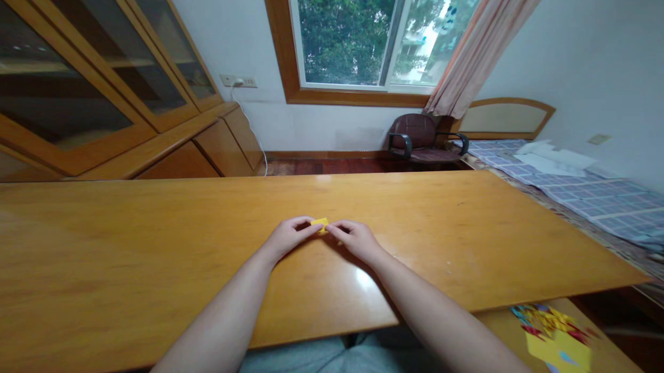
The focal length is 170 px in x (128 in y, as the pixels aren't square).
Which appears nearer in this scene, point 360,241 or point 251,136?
point 360,241

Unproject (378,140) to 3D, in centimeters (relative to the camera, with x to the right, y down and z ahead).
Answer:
(52.9, -69.2, 182.6)

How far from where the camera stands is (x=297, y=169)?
1.815 metres

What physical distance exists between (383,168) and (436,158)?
0.597 meters

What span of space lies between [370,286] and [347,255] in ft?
0.278

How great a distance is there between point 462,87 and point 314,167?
1579 millimetres

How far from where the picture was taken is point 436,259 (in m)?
0.347

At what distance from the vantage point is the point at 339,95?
4.572 feet

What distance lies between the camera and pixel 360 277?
1.060 feet

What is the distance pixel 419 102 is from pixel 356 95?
59.4cm

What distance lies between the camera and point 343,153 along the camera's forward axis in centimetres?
192.3

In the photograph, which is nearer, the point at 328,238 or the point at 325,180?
the point at 328,238

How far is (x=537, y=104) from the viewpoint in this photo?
130.9 cm

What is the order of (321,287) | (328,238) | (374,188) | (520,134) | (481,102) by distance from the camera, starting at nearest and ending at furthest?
(321,287)
(328,238)
(374,188)
(481,102)
(520,134)

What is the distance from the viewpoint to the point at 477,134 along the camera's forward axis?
159.3cm

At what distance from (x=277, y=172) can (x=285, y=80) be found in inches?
40.90

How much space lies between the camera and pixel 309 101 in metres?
1.439

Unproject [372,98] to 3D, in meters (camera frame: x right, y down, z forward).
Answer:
(0.366, -1.042, 1.435)

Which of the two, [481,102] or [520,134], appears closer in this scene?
[481,102]

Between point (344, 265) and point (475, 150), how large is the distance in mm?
1796

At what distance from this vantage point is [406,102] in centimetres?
145.6

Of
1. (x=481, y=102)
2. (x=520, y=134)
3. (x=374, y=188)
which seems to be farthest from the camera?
(x=520, y=134)

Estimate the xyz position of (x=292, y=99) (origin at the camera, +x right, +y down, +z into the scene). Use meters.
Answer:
(-0.329, -0.977, 1.415)
